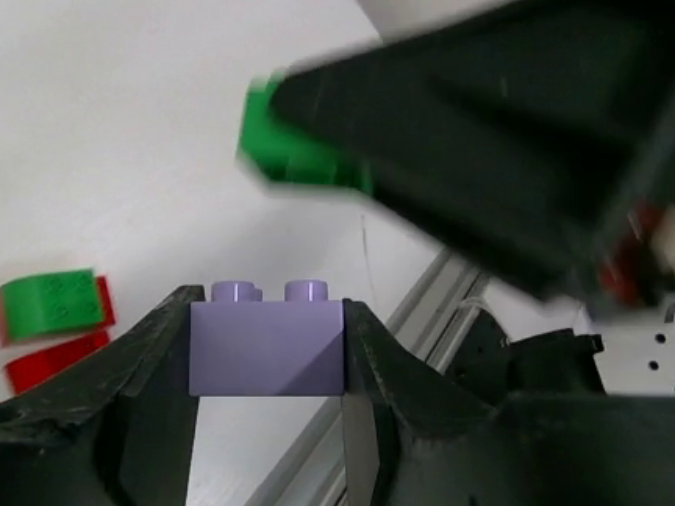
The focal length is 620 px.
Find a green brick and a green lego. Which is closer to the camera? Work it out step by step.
Green brick: at (47, 303), depth ≈ 33.1 cm
Green lego: at (280, 149), depth ≈ 14.9 cm
Comparison: 14.9 < 33.1
Closer: green lego
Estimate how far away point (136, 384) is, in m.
0.09
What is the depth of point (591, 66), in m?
0.13
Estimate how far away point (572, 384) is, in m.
0.46
